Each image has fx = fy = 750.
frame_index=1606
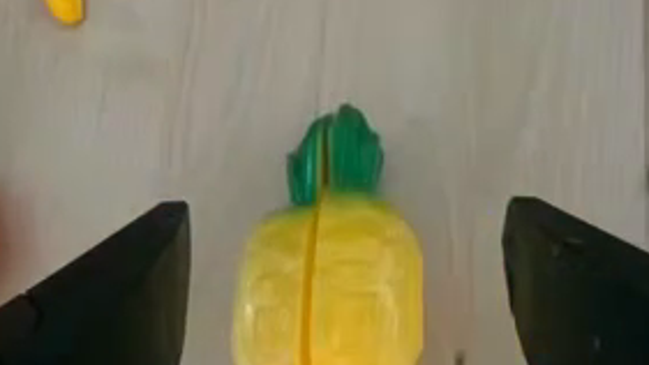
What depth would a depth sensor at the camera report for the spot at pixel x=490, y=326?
approximately 214 mm

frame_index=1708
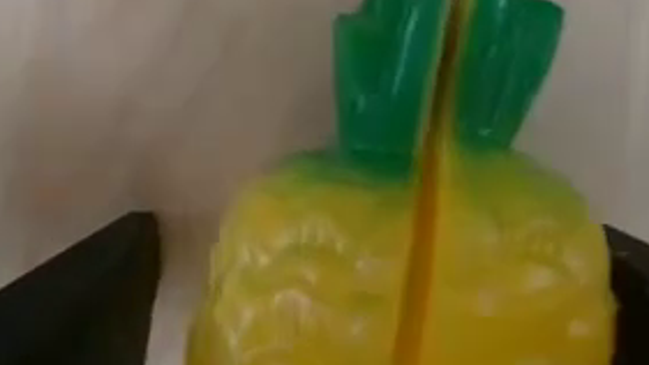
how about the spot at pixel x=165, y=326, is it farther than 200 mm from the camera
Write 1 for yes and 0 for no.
0

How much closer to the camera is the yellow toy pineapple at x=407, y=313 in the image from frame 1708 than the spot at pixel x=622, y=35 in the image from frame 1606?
157 mm

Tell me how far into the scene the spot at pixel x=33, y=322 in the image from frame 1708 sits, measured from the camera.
approximately 70 mm

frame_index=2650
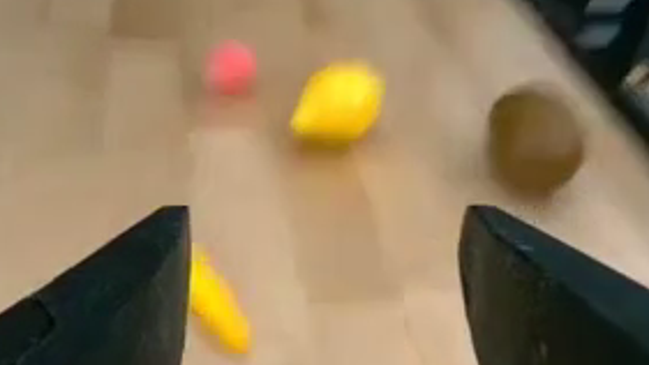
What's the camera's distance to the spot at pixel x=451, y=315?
approximately 355 mm

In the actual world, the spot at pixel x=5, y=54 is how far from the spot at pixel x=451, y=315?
approximately 314 mm

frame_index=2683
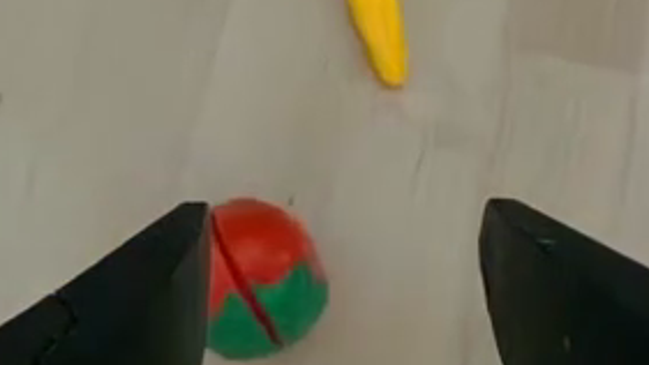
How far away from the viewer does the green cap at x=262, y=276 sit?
approximately 192 mm

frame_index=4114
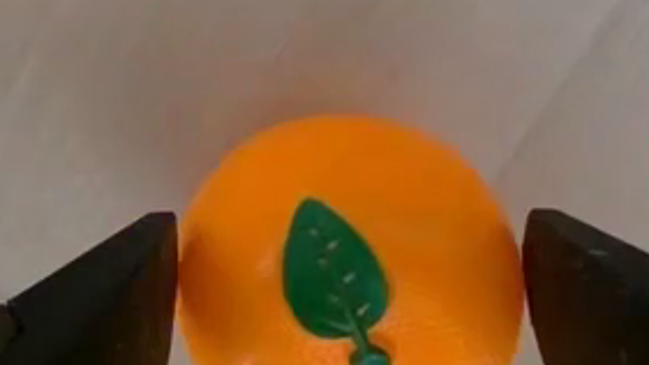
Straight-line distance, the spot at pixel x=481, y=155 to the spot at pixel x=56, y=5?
approximately 74 mm

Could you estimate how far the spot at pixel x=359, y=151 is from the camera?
approximately 96 mm

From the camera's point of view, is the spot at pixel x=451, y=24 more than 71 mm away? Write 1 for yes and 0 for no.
1

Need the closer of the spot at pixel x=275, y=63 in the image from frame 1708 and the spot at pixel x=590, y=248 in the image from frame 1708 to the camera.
the spot at pixel x=590, y=248 in the image from frame 1708

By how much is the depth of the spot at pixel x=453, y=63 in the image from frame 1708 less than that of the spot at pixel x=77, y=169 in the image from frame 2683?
155 mm

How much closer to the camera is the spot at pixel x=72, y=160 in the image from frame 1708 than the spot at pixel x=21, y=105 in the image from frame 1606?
128 mm

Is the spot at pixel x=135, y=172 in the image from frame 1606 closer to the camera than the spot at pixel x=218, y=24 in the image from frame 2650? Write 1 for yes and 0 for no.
1

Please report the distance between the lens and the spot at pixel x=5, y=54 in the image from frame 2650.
approximately 457 mm

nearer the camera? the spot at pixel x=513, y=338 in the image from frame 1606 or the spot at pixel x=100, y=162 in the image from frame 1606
the spot at pixel x=513, y=338 in the image from frame 1606

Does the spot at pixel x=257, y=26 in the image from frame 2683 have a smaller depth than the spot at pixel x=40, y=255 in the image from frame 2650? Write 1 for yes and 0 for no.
1

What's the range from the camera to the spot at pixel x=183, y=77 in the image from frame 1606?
approximately 225 mm

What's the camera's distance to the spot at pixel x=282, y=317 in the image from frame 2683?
approximately 198 mm

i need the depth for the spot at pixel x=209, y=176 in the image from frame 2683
approximately 236 mm

